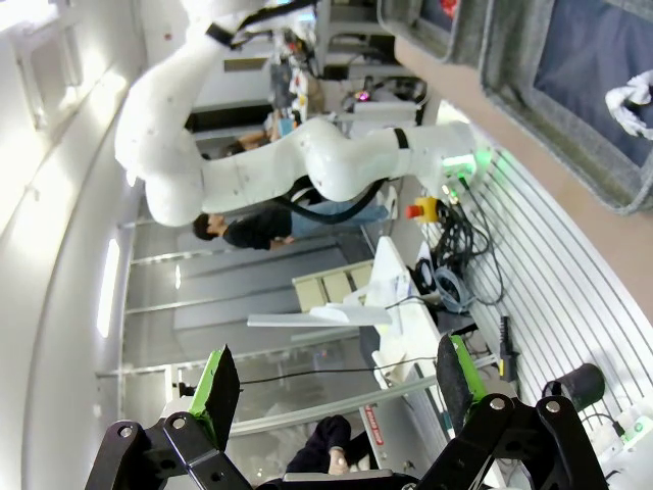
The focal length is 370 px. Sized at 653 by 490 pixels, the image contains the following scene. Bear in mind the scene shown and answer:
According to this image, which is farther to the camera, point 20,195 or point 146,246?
point 146,246

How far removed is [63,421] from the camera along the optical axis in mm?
1667

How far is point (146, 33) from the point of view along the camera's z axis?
4268mm

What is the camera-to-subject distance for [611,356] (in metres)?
0.49

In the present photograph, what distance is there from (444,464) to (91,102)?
3622 millimetres

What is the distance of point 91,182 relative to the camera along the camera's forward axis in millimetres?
2677

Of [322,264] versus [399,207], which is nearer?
[399,207]

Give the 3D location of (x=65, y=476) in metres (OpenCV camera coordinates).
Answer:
(-1.453, 1.229, 1.481)

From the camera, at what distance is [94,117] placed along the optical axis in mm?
2743

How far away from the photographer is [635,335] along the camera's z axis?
0.44 m

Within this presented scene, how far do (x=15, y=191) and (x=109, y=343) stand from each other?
1458 millimetres

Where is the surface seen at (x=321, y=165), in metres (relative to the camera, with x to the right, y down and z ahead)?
(-0.003, -0.180, 0.715)

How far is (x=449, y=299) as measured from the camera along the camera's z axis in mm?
971

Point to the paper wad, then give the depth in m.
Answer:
(619, 101), 0.261 m

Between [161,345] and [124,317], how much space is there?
46.2 centimetres

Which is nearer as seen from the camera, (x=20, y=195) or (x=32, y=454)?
(x=32, y=454)

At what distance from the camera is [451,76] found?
24.08 inches

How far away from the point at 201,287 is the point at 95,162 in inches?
60.24
